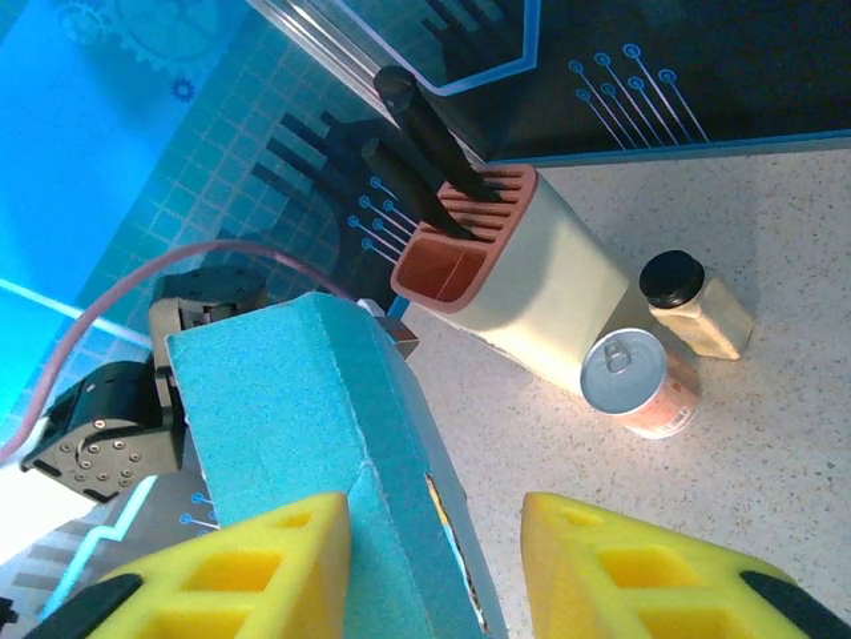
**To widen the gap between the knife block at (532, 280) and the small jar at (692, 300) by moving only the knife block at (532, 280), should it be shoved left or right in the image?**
Left

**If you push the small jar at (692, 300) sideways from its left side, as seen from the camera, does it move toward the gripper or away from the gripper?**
Away from the gripper

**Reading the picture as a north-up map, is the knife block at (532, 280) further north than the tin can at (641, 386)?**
Yes

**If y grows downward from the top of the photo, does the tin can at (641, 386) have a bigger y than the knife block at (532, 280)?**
Yes

